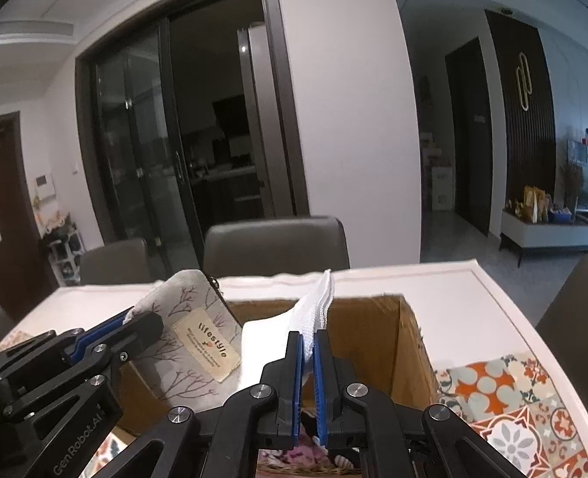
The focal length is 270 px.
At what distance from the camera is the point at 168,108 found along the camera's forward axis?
1.355 metres

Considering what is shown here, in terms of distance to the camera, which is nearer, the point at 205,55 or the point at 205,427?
the point at 205,427

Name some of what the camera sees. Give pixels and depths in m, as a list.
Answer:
- folded white cloth (317, 307): 0.149 m
- pouch (191, 342): 0.165 m

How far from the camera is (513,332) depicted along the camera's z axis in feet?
0.962

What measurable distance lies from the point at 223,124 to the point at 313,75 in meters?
2.547

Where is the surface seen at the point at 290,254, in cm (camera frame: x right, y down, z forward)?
(-0.8, 3.6, 62.0)

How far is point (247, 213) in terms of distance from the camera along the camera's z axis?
344.5cm

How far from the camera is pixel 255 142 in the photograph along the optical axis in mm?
1548

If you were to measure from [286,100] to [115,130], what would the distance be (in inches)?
49.25

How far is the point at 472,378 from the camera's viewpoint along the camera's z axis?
0.818 ft

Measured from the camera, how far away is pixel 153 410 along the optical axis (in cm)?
18.0

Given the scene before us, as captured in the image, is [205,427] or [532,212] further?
[532,212]

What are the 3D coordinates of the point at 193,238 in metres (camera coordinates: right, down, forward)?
(-0.652, -0.012, 1.649)

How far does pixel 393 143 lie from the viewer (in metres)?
1.189

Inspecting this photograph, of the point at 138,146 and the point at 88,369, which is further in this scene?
the point at 138,146

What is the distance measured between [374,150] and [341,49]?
21.48 inches

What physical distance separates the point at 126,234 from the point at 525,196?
320.3cm

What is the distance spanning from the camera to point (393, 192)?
1.278 meters
